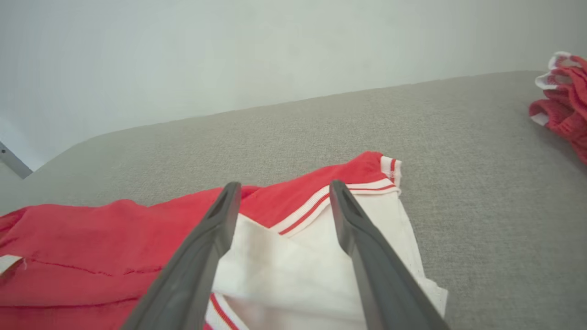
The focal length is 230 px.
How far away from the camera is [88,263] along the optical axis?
0.627ft

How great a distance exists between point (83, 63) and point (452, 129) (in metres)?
0.904

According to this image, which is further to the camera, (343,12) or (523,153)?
(343,12)

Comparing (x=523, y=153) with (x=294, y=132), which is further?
(x=294, y=132)

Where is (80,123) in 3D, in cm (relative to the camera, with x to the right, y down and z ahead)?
(-72.2, -19.8, 73.5)

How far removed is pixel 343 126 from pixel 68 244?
31.7 centimetres

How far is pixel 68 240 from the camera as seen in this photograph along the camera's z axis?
0.203 meters

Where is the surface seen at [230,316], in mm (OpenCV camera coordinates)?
(-36, 76, 126)

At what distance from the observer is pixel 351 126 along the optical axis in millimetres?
286

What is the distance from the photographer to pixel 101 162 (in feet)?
1.176

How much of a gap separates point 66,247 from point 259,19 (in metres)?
0.541

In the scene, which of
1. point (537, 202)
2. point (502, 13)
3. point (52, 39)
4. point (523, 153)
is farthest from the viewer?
point (52, 39)

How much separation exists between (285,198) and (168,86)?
2.056 ft

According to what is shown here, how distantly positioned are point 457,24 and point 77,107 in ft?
3.533

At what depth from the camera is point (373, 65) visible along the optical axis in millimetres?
524

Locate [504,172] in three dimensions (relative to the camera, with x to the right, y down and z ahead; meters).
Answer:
(0.177, -0.008, 0.184)

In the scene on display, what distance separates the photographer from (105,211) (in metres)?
0.224

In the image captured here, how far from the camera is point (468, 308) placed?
0.411 ft

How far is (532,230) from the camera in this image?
0.146 metres

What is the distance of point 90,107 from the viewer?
2.285 ft

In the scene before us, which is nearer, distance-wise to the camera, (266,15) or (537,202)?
(537,202)

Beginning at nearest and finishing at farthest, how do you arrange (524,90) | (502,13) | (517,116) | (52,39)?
(517,116) → (524,90) → (502,13) → (52,39)

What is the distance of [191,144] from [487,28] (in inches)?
24.61
